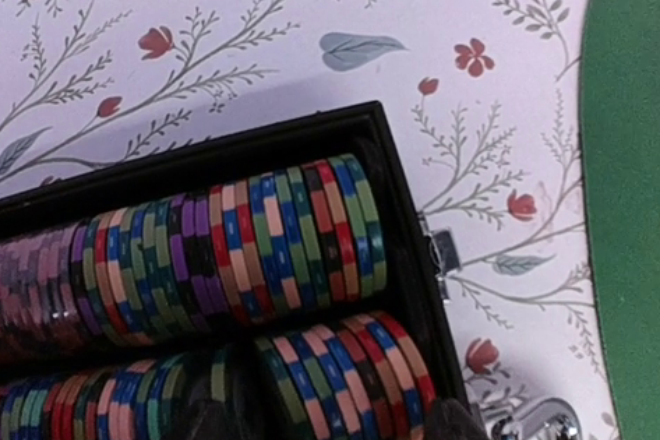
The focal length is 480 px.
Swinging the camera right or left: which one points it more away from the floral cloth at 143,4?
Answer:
right
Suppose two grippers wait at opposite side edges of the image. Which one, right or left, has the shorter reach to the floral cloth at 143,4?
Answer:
left
